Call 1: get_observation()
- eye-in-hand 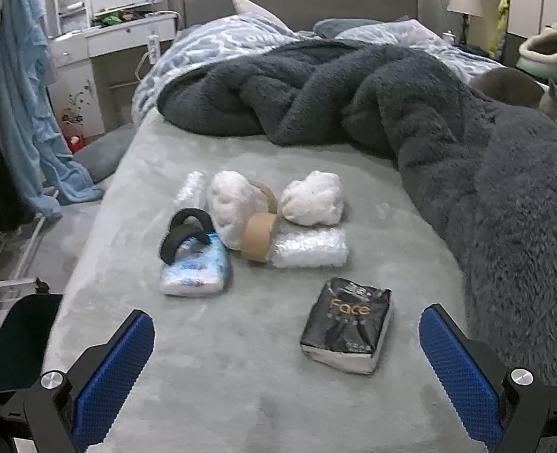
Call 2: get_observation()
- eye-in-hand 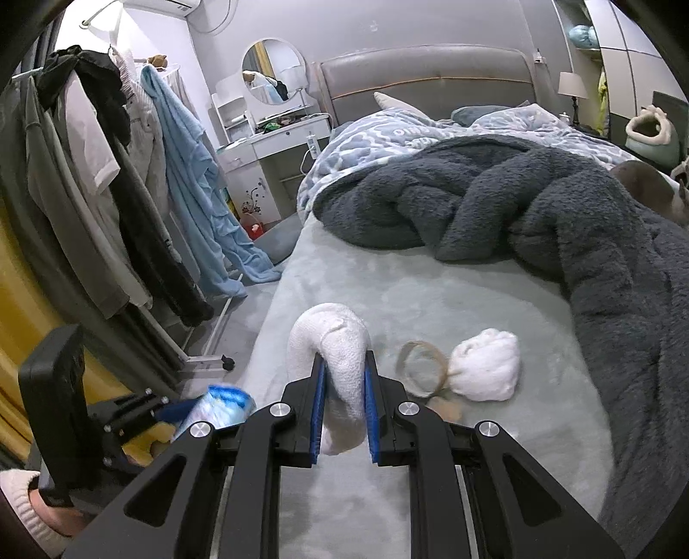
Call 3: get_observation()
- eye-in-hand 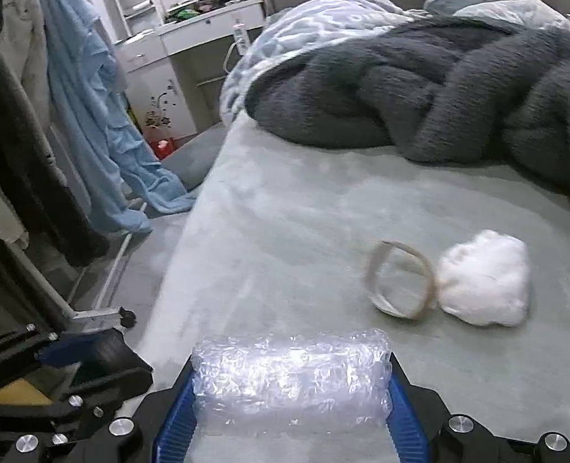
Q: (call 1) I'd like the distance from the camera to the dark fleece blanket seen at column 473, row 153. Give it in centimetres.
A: roughly 32.2 cm
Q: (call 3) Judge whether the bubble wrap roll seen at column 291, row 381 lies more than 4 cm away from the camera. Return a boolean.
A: true
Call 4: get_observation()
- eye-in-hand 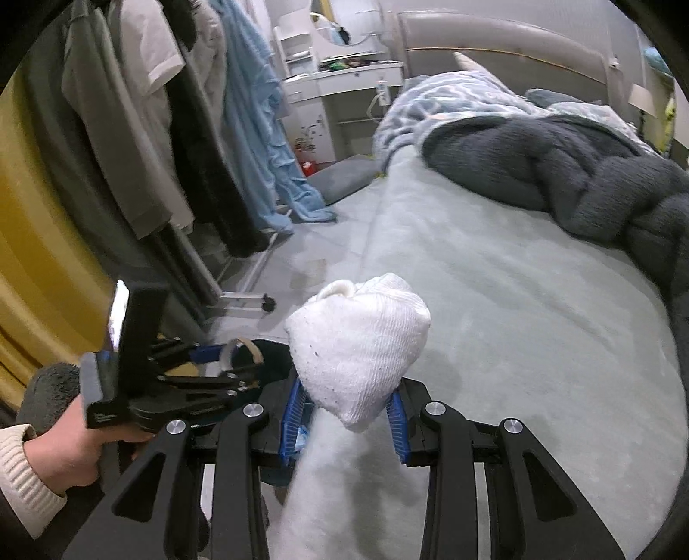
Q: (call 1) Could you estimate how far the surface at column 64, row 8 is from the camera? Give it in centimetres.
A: roughly 130.2 cm
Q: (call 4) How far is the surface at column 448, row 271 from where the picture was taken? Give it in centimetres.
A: roughly 26.6 cm
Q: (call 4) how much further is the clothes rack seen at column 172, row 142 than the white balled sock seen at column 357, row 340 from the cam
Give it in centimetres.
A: roughly 34.7 cm
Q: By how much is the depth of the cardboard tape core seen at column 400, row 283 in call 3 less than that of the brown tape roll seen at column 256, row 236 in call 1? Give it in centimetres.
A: 4.1 cm
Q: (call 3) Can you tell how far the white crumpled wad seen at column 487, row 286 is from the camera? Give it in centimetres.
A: roughly 18.0 cm
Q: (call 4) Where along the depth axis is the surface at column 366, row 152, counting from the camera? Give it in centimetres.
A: roughly 170.6 cm
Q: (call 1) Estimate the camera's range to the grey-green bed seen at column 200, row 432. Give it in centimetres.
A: roughly 17.5 cm
